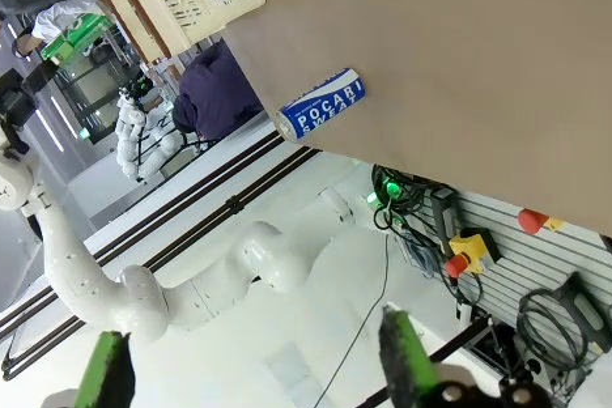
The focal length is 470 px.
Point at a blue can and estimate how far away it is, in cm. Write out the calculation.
Location: (323, 105)
Endpoints: (311, 90), (330, 118)
Apparent size = sqrt((330 - 311)^2 + (118 - 90)^2) = 34 px
Physical size: about 4.9 cm
Distance = focal length * physical size / apparent size = 470 * 4.9 / 34 = 67.7 cm
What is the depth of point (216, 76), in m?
2.222
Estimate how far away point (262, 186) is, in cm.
176.9
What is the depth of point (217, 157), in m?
1.970
